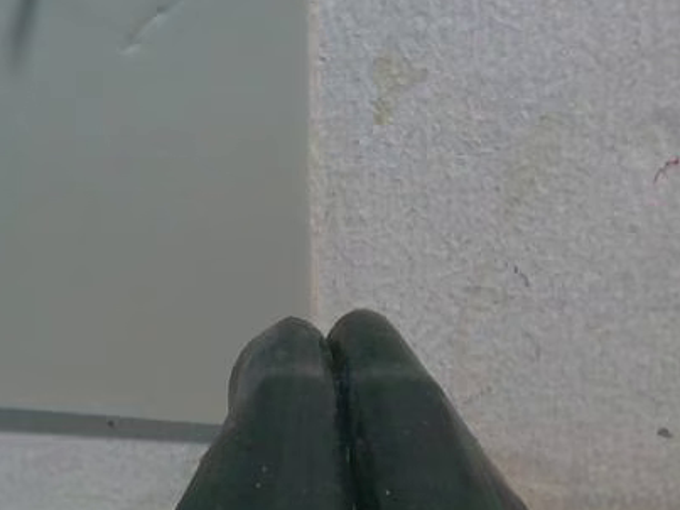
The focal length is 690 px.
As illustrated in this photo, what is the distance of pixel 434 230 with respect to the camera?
17.8cm

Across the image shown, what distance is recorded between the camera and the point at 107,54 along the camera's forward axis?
16.9 centimetres

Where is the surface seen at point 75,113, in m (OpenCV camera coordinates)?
(-0.068, -0.036, 0.174)

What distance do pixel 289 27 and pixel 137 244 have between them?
68mm

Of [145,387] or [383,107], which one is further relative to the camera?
[145,387]

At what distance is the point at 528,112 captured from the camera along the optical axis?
0.167 meters

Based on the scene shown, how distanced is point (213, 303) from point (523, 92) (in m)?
0.094

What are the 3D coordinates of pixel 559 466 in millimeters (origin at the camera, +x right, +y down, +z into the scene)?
(61, 59, 195)

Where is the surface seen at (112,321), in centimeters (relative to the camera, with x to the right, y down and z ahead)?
(-6.6, 1.9, 19.2)

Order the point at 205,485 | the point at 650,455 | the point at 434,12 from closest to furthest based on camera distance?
the point at 205,485 < the point at 434,12 < the point at 650,455

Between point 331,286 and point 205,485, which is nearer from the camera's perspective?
point 205,485

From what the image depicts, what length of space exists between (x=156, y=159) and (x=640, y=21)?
0.379ft

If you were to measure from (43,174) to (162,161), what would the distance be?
0.113 ft

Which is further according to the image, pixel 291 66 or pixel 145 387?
pixel 145 387

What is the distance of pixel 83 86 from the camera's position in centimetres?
17.1

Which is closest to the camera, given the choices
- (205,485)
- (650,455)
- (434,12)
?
(205,485)

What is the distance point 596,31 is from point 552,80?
0.013 meters

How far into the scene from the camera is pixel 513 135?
0.169m

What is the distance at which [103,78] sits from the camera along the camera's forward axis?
0.170m

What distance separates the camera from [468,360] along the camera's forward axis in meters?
0.188

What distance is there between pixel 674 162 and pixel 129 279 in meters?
0.139

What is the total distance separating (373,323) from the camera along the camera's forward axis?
96mm

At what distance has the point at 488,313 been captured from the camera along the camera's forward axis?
18.3 cm
